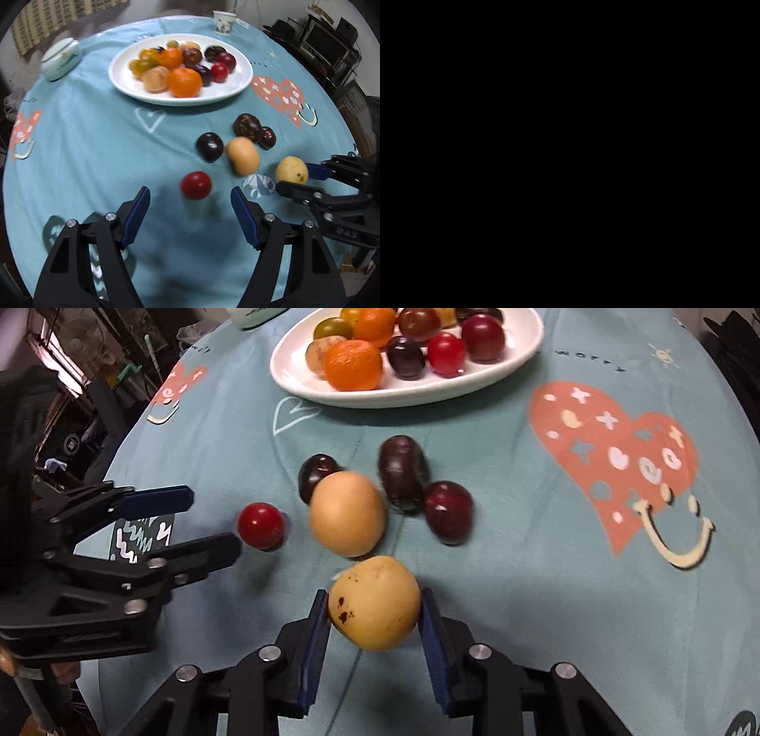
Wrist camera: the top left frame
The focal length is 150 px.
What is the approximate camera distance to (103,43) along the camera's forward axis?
29.0 centimetres

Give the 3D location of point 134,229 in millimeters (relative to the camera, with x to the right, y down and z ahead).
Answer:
(-34, 49, 77)

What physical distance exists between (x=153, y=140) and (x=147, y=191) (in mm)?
79

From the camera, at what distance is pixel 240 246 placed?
0.423 ft

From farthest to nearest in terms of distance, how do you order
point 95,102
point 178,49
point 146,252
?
point 178,49
point 95,102
point 146,252

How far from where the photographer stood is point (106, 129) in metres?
0.18

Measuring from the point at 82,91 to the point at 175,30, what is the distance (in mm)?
326

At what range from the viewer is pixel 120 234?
6.2cm

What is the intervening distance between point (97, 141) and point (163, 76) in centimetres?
12.5

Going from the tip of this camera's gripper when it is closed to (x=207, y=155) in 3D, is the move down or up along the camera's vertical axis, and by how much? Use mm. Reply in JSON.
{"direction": "up", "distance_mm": 29}

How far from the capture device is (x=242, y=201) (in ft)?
0.31

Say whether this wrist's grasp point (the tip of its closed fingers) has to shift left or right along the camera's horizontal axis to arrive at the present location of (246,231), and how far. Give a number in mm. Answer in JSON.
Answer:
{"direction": "right", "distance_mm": 36}

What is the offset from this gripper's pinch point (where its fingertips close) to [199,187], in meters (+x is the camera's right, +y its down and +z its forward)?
(0.009, 0.001, 0.004)

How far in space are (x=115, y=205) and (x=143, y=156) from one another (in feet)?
0.22

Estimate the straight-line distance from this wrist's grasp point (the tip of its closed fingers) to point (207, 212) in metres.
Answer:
0.04

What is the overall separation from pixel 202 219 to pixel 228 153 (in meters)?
0.08

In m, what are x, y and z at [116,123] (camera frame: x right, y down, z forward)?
(-0.101, -0.037, 0.182)

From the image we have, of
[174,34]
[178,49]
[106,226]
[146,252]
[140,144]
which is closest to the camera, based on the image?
[106,226]

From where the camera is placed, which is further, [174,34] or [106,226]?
[174,34]

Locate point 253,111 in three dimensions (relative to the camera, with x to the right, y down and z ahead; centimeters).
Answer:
(10.0, -6.1, 21.0)

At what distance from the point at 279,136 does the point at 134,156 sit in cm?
21.1

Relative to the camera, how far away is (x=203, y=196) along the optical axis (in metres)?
0.14

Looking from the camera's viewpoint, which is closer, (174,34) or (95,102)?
(95,102)

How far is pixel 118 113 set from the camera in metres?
0.19

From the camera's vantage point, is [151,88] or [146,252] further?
[151,88]

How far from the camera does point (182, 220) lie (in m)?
0.14

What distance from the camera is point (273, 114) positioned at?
0.699 ft
